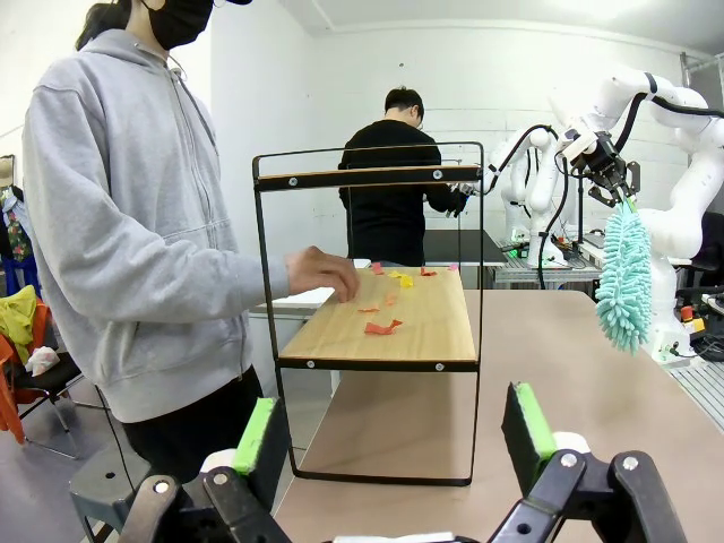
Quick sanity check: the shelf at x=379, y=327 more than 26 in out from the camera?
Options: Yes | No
No
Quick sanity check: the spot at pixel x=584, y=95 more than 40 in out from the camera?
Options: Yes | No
No
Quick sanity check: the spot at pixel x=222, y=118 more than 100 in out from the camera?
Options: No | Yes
No
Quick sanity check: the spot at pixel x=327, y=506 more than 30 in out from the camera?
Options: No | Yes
No
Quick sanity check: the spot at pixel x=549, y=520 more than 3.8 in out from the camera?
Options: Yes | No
No
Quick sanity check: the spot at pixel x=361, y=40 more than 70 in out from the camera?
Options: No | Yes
Yes
